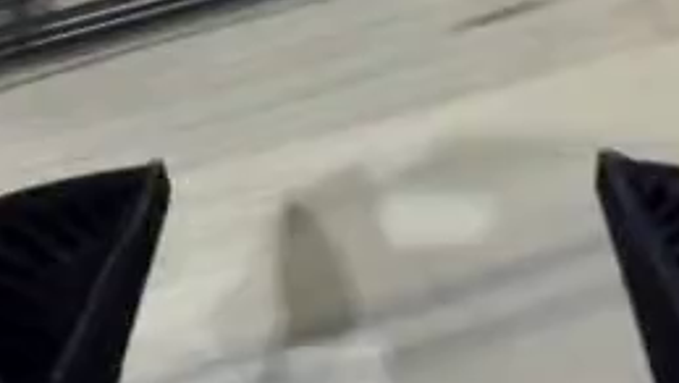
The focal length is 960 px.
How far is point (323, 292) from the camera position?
436 mm

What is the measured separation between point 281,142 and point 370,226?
5.6cm

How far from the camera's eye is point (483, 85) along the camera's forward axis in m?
0.440

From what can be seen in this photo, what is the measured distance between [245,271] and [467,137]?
11.8cm

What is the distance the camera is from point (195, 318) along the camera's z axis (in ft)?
1.430

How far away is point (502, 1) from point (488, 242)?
4.43 inches

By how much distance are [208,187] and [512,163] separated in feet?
0.456

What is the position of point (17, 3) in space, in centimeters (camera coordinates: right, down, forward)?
(-15.0, -8.8, 44.4)

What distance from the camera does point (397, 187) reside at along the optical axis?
43.8cm

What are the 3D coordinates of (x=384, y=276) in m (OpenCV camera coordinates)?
(0.020, 0.038, 0.436)

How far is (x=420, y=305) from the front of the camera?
43.5 cm

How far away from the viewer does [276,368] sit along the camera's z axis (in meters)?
0.434

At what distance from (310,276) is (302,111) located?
7.5 cm

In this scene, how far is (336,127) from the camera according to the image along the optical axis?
0.440 meters

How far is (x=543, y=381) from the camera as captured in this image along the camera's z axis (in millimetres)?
432

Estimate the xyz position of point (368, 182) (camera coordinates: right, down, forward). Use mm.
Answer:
(13, -5, 439)

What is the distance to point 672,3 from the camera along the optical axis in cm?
44.1

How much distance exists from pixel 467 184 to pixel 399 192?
0.031 metres
